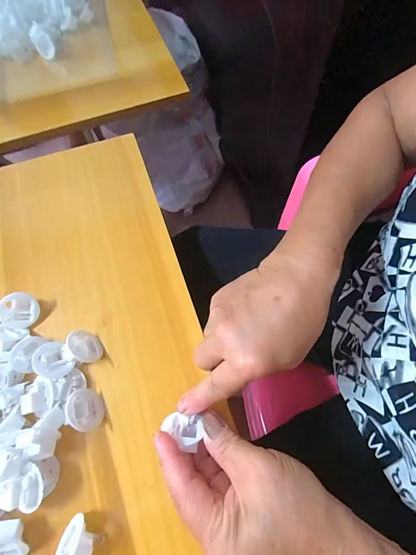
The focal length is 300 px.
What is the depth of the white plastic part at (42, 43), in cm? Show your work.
Endpoints: (33, 23), (52, 59)
True span ~ 6.4 cm
Span in the image = sqrt((52 - 33)**2 + (59 - 23)**2) = 41 px
Depth = focal length * true span / span in the image = 300 * 6.4 / 41 = 46.8 cm
